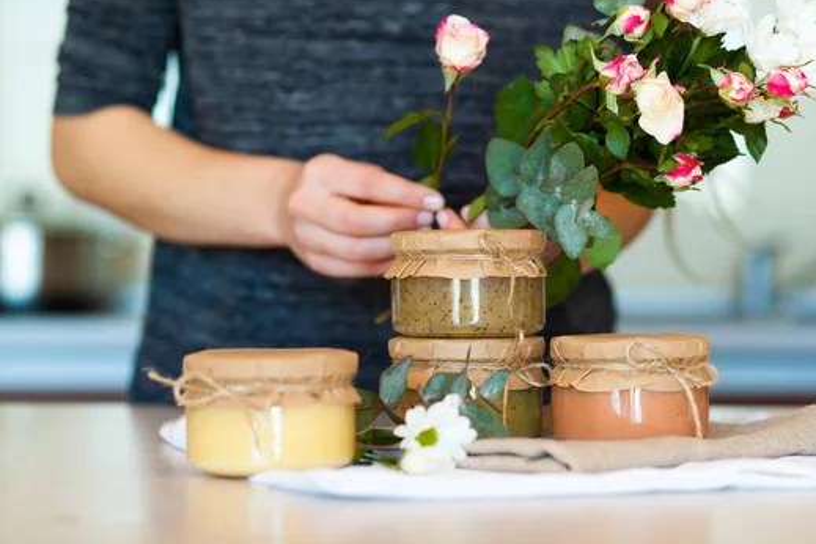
What's the span of the jam jar lid at pixel x=274, y=363 along its longest direction, in cm?
Answer:
8.5
Tell me how far into the scene the jar filled with green jam at pixel x=478, y=371 sits, measured from the camera. Give it in cm.
Answer:
109.9
how big is the jar filled with green jam at pixel x=478, y=371 lengthwise
Give it in cm.
Answer:
8.3
